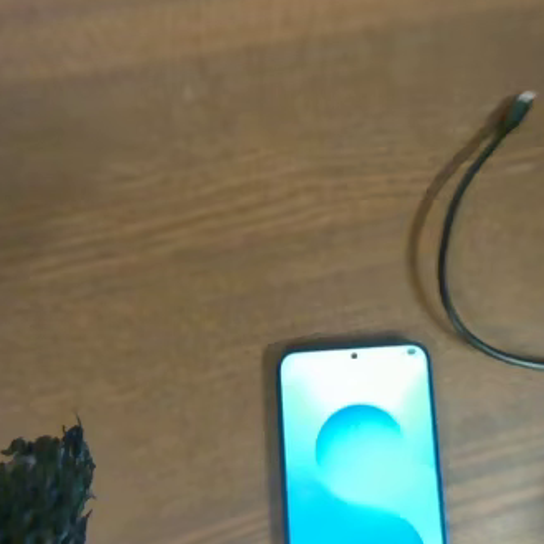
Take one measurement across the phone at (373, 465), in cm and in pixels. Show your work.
Physical span: about 7.6 cm
Edge pixels: (282, 471), (439, 462)
Span in the image = sqrt((439 - 282)^2 + (471 - 462)^2) = 157 px
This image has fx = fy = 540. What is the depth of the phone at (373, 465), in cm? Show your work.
Depth = focal length * physical span / span in the image = 540 * 7.6 / 157 = 26.1 cm
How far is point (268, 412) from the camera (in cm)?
26.4
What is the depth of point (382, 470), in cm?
25.9
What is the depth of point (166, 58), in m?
0.289
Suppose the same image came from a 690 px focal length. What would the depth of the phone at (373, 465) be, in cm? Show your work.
Depth = focal length * physical span / span in the image = 690 * 7.6 / 157 = 33.4 cm
